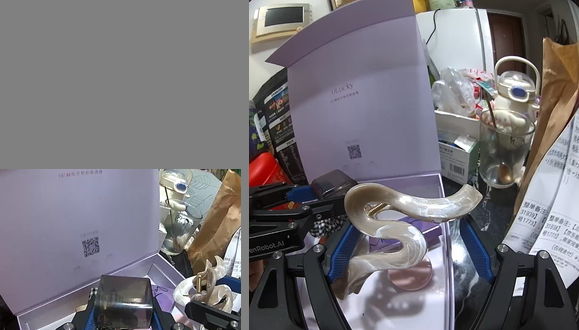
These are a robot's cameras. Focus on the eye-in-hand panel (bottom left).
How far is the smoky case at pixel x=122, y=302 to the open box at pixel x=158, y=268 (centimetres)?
about 14.7 cm
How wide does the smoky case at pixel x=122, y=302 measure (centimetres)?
about 4.1 cm
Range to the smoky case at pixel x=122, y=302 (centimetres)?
about 9.4 cm
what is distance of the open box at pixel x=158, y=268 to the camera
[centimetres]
about 22.7 cm
